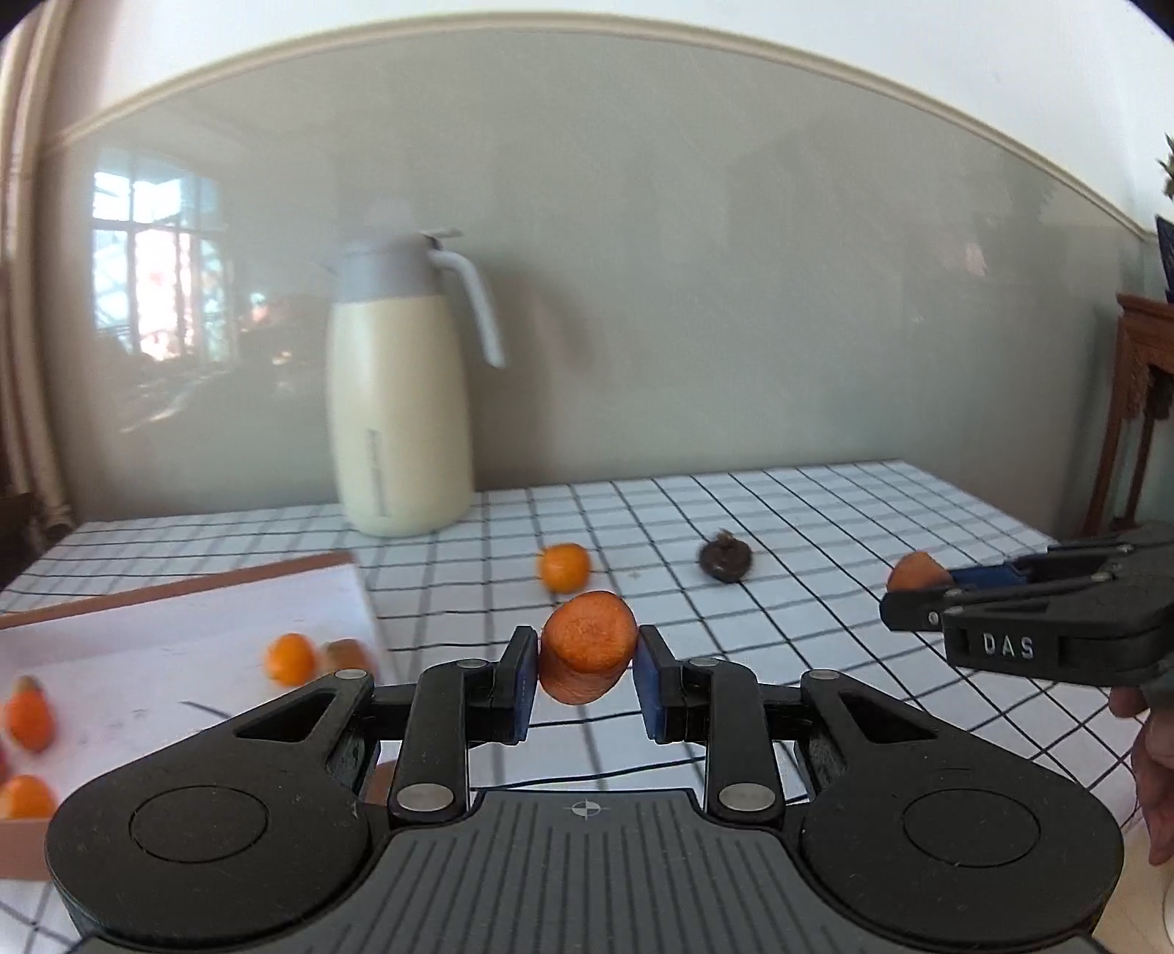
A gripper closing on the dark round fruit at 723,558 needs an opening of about 0.039 meters.
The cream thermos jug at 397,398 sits 0.447 meters from the camera.
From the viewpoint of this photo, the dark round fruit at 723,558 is 0.405 meters away.
